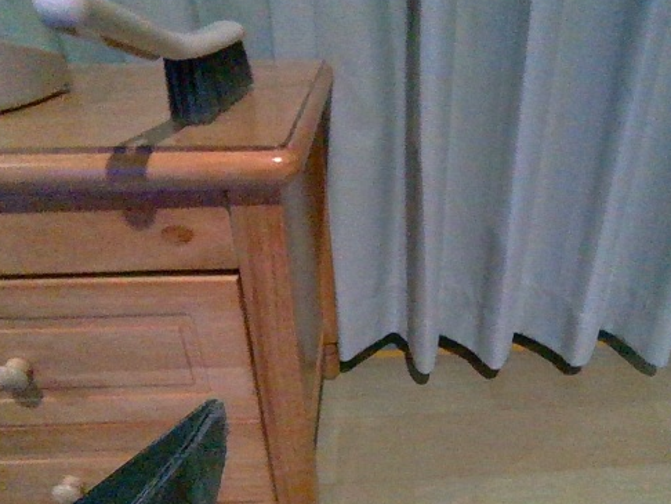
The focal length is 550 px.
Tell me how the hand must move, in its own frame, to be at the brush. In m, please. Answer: left 0.169, then up 0.015, then forward 0.399
